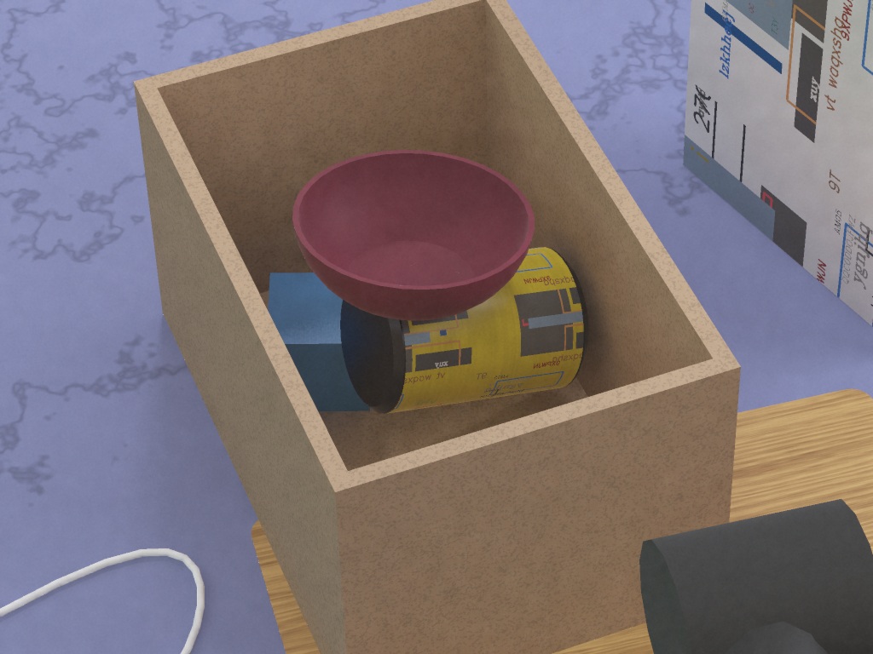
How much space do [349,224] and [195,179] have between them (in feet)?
0.278

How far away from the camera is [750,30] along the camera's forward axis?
161.2cm

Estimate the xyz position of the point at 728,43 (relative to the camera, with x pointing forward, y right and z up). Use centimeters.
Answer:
(163.6, 15.9, 15.4)

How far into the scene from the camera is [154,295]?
1674 millimetres

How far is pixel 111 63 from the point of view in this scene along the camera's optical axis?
5.940ft

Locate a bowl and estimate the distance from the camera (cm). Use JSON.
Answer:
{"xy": [413, 232], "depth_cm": 153.1}

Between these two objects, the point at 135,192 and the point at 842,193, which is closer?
the point at 842,193

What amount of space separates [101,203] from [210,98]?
7.57 inches

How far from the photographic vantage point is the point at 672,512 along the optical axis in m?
1.451

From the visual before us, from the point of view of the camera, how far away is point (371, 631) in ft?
4.679

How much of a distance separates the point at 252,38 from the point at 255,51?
0.888ft

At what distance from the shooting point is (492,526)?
1.406 metres

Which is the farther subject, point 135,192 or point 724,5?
point 135,192

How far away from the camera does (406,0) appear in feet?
6.054

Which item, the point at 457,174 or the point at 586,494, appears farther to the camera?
the point at 457,174

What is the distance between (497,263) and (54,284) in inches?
11.90

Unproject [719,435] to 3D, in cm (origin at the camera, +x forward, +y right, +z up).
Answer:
(142.3, 13.4, -5.1)

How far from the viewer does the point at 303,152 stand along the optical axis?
5.273 ft
